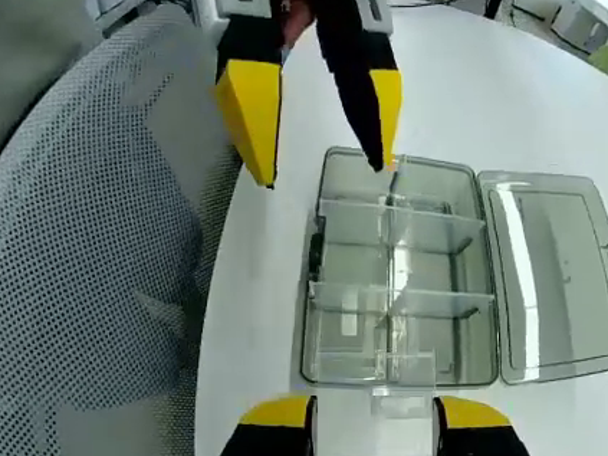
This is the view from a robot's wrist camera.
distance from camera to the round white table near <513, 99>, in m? 0.340
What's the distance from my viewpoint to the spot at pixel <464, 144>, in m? 0.288
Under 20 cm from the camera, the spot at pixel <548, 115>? No.
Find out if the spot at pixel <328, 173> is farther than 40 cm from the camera No.
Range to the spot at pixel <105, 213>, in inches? 7.3
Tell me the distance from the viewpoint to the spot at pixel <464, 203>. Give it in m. 0.215
